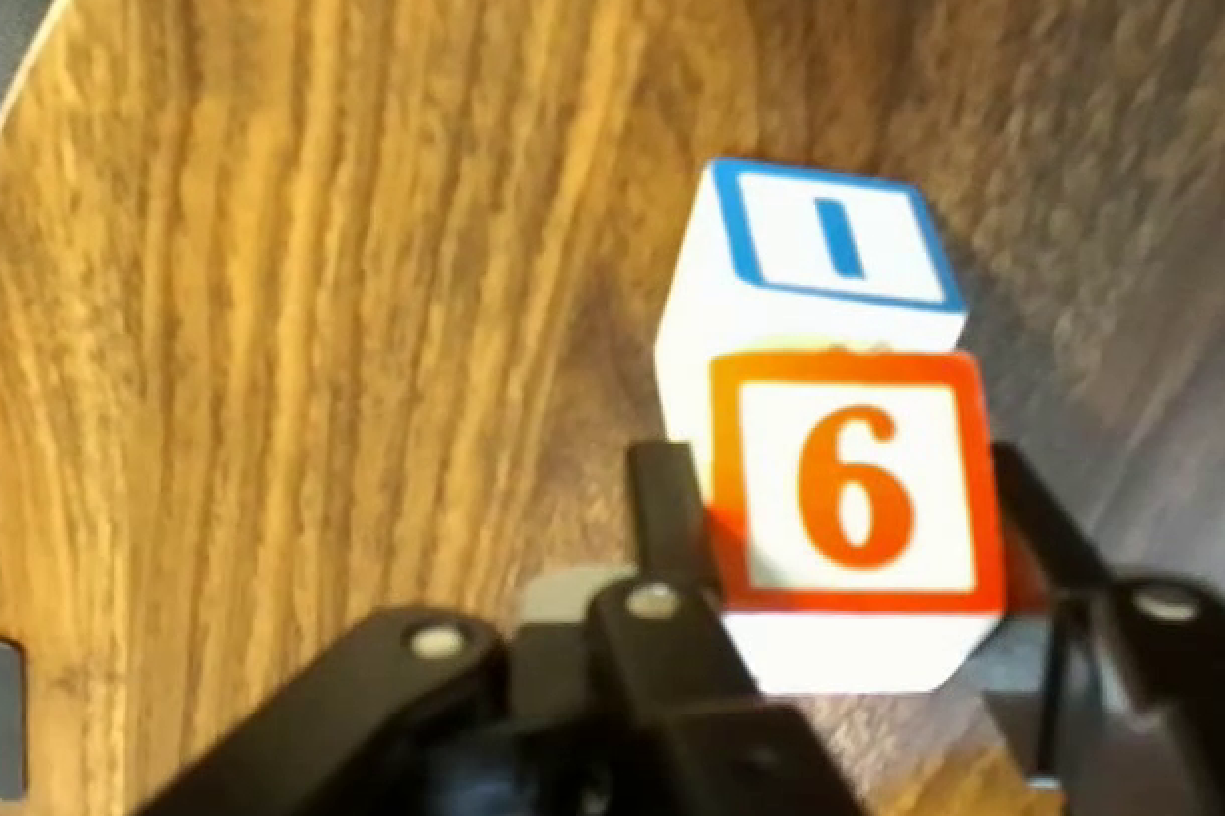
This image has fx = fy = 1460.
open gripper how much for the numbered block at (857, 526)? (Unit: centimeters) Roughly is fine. 3cm.
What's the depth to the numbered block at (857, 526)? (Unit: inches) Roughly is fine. 6in.
